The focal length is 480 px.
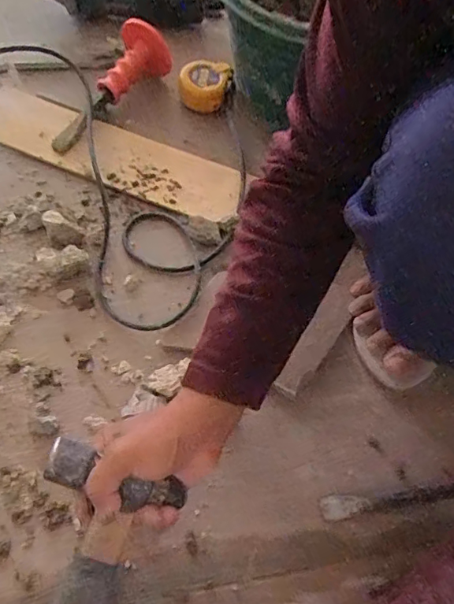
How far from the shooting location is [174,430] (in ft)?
1.14

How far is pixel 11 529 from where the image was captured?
39.8 centimetres

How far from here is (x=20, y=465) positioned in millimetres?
424

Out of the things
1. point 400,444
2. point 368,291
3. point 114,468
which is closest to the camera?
point 114,468

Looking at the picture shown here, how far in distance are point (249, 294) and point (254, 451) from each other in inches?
6.72

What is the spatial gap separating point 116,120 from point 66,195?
122mm

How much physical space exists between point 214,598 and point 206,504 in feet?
0.25

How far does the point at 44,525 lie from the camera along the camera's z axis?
1.318 ft

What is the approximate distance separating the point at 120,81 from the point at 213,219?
8.81 inches

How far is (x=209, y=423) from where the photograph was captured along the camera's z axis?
0.36m

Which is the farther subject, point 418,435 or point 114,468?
point 418,435

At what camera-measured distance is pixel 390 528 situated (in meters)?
0.42

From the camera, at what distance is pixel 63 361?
477 mm

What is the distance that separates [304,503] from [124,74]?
54.2cm

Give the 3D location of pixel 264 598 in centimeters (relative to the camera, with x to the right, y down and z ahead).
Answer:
(3.2, 25.4, 39.5)

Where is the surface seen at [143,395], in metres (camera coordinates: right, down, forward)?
(-0.081, 0.091, 0.459)

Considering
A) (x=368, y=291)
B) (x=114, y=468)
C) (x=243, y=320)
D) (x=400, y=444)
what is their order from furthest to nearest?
(x=368, y=291) > (x=400, y=444) > (x=243, y=320) > (x=114, y=468)

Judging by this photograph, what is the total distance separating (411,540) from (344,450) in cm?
9.5

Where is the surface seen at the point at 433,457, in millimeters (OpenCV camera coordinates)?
(192, 147, 455)

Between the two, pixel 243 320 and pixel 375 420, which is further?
pixel 375 420

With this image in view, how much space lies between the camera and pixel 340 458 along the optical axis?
463mm

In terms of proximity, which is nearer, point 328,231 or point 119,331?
point 328,231

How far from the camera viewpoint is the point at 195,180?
60.2 cm
